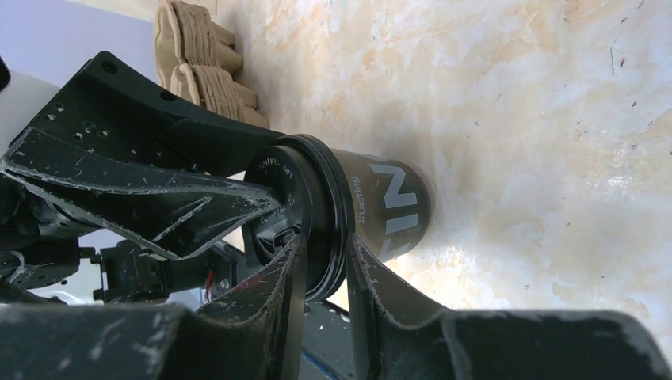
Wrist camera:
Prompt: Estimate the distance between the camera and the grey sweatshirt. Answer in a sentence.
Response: I don't see a grey sweatshirt.

Prompt: Give a pixel on the cup, and its distance along the optical axis in inches.
Response: 391,202, 7.4 inches

Prompt: What is the Euclidean distance between the surface at 311,159 and the surface at 539,208? Answer in a sentence.
Response: The Euclidean distance from the surface at 311,159 to the surface at 539,208 measures 4.7 inches.

Prompt: lid visible? (Y/N)
Response: Y

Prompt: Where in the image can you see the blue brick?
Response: This photo doesn't show any blue brick.

Prompt: Camera distance of the surface at 615,123? Answer in a sentence.
Response: The surface at 615,123 sits 5.9 inches from the camera.

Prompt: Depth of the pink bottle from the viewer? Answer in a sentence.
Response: I can't tell, because I don't see any pink bottle.

